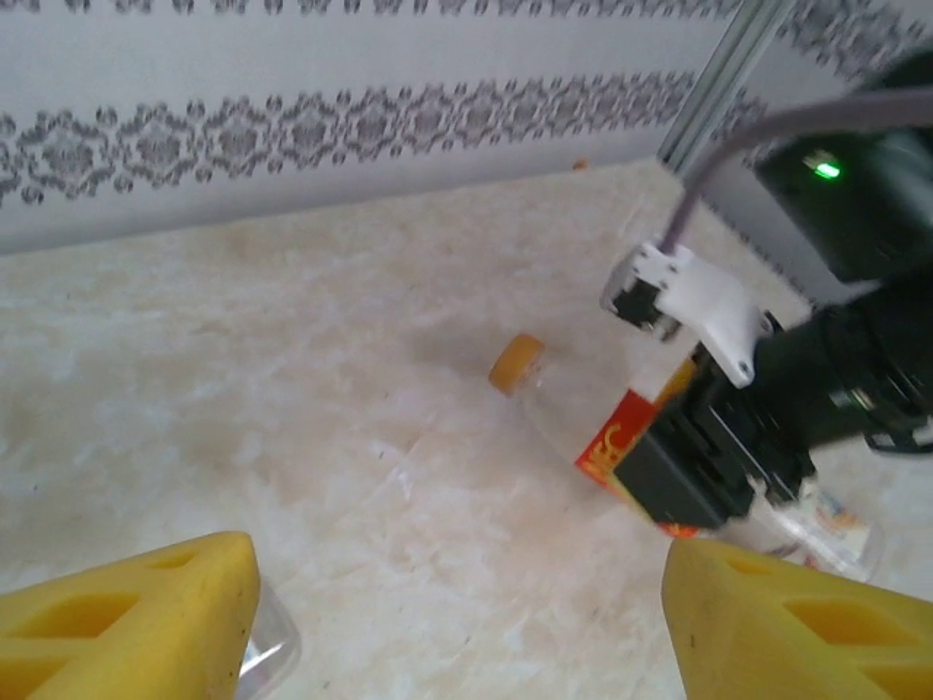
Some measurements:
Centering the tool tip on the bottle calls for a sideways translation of 10.6 cm to the right.
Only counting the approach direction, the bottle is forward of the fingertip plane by 33.4 cm.
